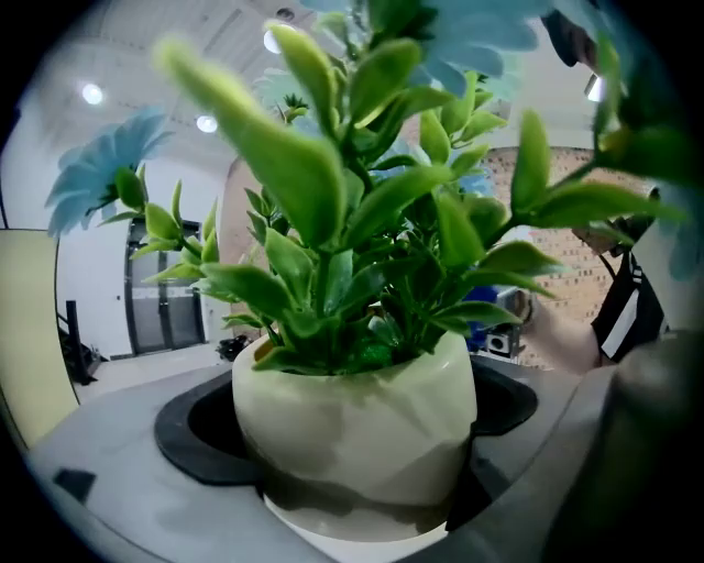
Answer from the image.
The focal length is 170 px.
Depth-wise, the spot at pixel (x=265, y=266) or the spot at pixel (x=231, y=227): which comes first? The spot at pixel (x=265, y=266).
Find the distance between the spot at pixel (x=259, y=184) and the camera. 2.84 m.
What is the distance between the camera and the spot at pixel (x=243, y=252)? 3.03 m.
